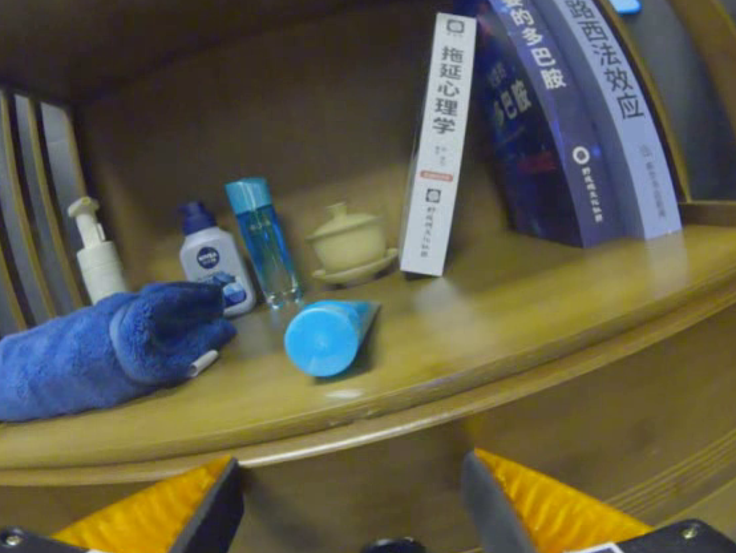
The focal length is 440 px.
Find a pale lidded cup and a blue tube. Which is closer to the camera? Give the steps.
Pale lidded cup: at (348, 241), depth: about 38.3 cm
Blue tube: at (330, 335), depth: about 17.2 cm
Compare the depths: 17.2 < 38.3
Closer to the camera: blue tube
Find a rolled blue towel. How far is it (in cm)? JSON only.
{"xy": [101, 350], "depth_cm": 20.0}
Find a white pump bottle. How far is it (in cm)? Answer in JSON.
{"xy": [97, 251], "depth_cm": 38.4}
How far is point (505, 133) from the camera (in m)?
0.343
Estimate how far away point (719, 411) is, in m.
0.141
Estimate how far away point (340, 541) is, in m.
0.144
